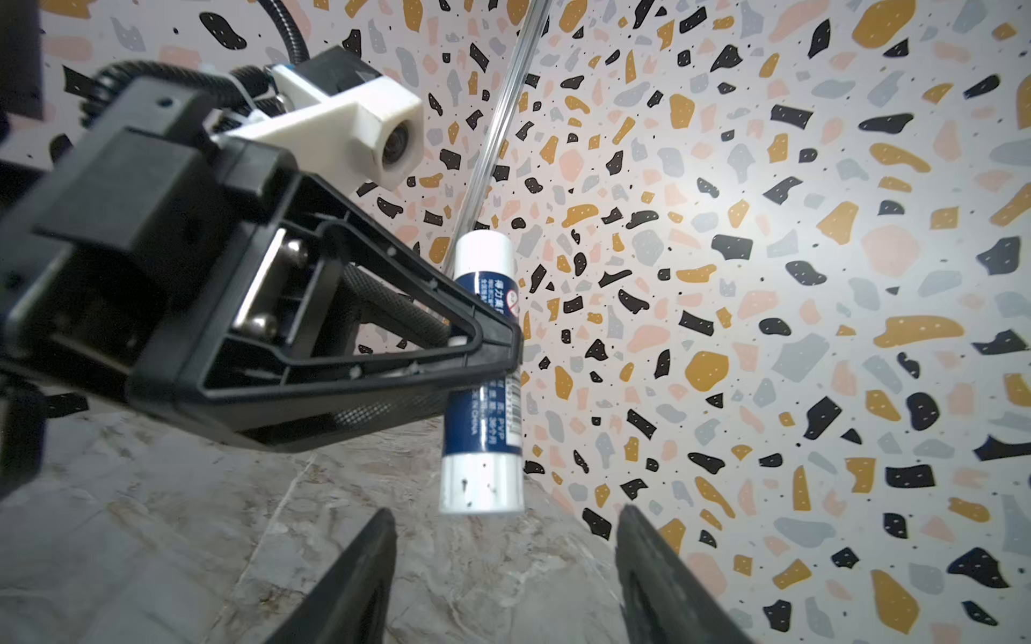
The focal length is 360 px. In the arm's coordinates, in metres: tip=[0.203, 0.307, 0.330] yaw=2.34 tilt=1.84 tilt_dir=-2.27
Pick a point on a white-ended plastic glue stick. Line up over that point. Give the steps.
White-ended plastic glue stick: at (481, 468)
Going straight down, the gripper lands at: (503, 525)
Gap right in the picture ≈ -0.009 m
Gap up in the picture ≈ 0.008 m
Picture right, in the arm's axes = (cos(yaw), sin(yaw)) = (cos(2.34), sin(2.34)) = (-0.696, 0.718)
Picture up, in the arm's axes = (-sin(yaw), cos(yaw)) = (-0.718, -0.696)
Move = gap right * picture right + gap up * picture up = -0.009 * (-0.696, 0.718) + 0.008 * (-0.718, -0.696) = (0.001, -0.012) m
Goal = tip + move = (0.203, 0.307) + (0.001, -0.012) = (0.204, 0.295) m
Distance to move = sqrt(0.001^2 + (-0.012)^2) = 0.012 m
Lined up already (within 0.02 m)? 0.012 < 0.02, so yes
